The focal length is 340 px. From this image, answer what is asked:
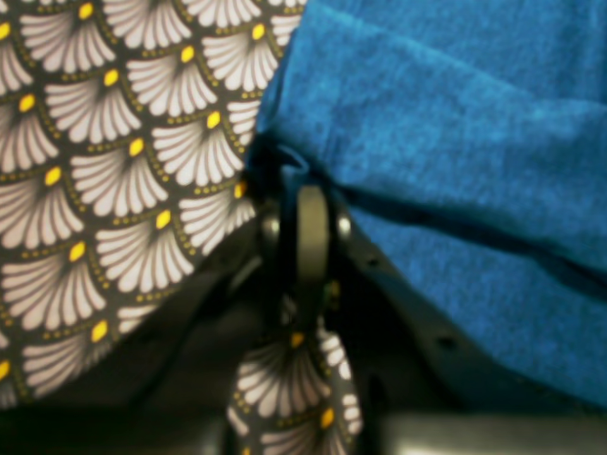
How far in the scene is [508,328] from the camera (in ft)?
0.393

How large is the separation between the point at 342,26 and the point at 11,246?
13.5 centimetres

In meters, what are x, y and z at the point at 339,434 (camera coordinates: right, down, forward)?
(0.012, 0.067, 0.110)

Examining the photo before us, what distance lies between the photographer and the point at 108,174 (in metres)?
0.116

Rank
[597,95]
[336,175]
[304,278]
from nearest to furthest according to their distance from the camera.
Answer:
[304,278], [336,175], [597,95]

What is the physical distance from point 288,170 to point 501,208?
0.244ft

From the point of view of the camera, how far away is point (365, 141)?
0.121 m

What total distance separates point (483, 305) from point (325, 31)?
0.368ft

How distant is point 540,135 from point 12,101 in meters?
0.186

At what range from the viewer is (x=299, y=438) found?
10.9 cm

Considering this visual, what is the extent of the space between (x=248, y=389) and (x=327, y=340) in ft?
0.099

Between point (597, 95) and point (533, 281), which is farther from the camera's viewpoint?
point (597, 95)

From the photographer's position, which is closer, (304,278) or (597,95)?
(304,278)

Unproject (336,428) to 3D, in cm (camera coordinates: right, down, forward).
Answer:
(1.1, 6.5, 11.1)

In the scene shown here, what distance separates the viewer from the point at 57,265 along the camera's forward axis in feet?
0.357

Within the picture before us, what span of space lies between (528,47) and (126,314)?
0.611 feet

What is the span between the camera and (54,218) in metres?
0.111

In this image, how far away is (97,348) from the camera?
0.106 meters

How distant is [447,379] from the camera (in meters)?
0.055

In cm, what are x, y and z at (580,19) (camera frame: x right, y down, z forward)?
(12.0, -9.0, 15.0)

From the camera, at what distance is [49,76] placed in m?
0.119

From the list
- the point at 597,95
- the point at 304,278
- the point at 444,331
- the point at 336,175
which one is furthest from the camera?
the point at 597,95

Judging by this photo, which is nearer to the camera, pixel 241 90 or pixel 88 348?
pixel 88 348
